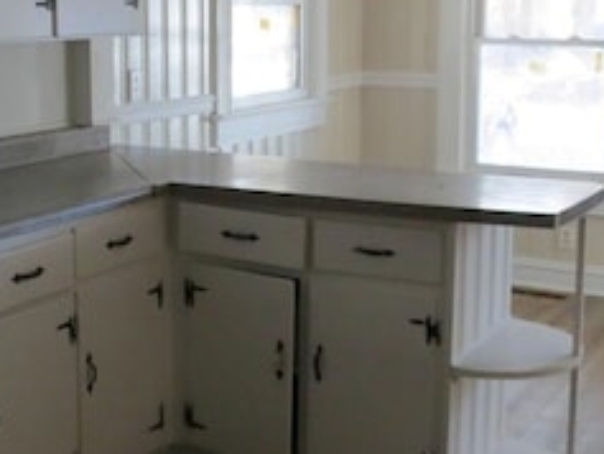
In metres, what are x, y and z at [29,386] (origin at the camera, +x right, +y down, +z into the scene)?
(-0.72, 0.42, 2.92)

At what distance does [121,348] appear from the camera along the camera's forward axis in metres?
3.27

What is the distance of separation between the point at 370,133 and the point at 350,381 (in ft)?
10.7

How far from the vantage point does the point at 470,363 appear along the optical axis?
3146 mm

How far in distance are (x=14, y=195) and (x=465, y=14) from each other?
3.50 metres

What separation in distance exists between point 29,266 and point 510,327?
4.81ft

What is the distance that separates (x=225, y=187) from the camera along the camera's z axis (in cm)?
330

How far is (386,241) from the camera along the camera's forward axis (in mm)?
3125

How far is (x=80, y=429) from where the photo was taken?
3126mm

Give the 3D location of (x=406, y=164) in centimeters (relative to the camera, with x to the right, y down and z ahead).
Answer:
(58, -35, 629)

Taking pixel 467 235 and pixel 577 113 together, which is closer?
pixel 467 235

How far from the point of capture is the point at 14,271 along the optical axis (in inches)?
111

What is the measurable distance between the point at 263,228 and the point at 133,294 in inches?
17.2

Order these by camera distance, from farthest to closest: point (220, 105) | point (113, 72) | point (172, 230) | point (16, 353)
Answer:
point (220, 105), point (113, 72), point (172, 230), point (16, 353)

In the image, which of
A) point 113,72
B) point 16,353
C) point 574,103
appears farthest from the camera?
point 574,103

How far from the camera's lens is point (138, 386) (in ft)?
11.0

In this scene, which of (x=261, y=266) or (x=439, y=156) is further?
(x=439, y=156)

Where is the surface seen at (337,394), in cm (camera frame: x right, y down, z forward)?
(10, 49, 329)

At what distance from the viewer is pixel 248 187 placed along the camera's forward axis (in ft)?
10.8

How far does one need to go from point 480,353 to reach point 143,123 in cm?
173

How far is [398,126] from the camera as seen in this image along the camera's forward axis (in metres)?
6.30

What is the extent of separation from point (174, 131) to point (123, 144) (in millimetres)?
370

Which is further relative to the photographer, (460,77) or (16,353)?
(460,77)
